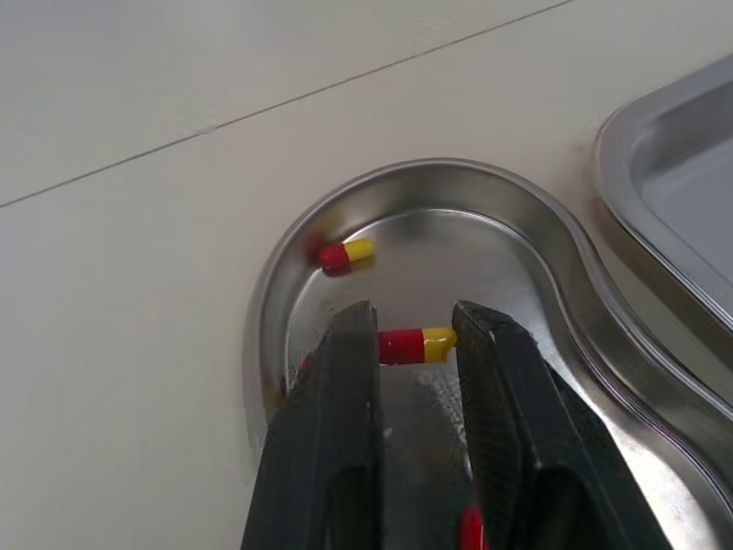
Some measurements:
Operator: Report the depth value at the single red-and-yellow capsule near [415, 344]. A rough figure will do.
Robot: 10 centimetres
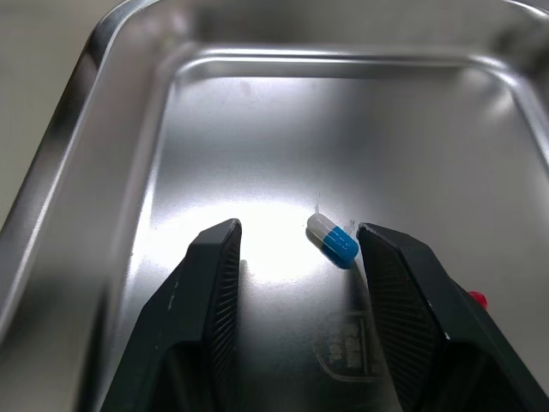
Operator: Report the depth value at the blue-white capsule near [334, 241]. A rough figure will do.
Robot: 11 centimetres
